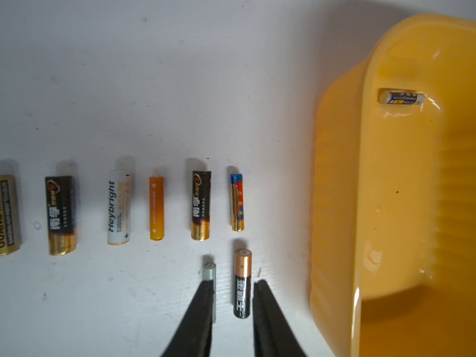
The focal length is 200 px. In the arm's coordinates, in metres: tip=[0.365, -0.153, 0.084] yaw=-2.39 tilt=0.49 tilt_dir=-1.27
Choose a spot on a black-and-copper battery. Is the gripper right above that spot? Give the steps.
Black-and-copper battery: pixel (242, 278)
Where the gripper would land: (216, 238)
Gap right in the image ≈ 0.019 m
Gap up in the image ≈ -0.027 m
Image right, in the arm's axes = (cos(yaw), sin(yaw)) = (cos(-2.39), sin(-2.39)) = (-0.731, -0.683)
Image up, in the arm's axes = (-sin(yaw), cos(yaw)) = (0.683, -0.731)
Move = gap right × image right + gap up × image up = 0.019 × (-0.731, -0.683) + (-0.027) × (0.683, -0.731) = (-0.032, 0.007) m
New position = tip + move = (0.365, -0.153) + (-0.032, 0.007) = (0.333, -0.146) m
Distance to move = √((-0.032)² + 0.007²) = 0.033 m
Lined up (within 0.02 m)? 0.033 ≥ 0.02, so no
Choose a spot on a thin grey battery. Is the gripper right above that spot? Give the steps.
Thin grey battery: pixel (210, 269)
Where the gripper would land: (216, 238)
Gap right in the image ≈ -0.006 m
Gap up in the image ≈ -0.019 m
Image right, in the arm's axes = (cos(yaw), sin(yaw)) = (cos(-2.39), sin(-2.39)) = (-0.731, -0.683)
Image up, in the arm's axes = (-sin(yaw), cos(yaw)) = (0.683, -0.731)
Move = gap right × image right + gap up × image up = -0.006 × (-0.731, -0.683) + (-0.019) × (0.683, -0.731) = (-0.009, 0.018) m
New position = tip + move = (0.365, -0.153) + (-0.009, 0.018) = (0.356, -0.135) m
Distance to move = √((-0.009)² + 0.018²) = 0.02012 m
Lined up (within 0.02 m)? 0.02012 ≥ 0.02, so no
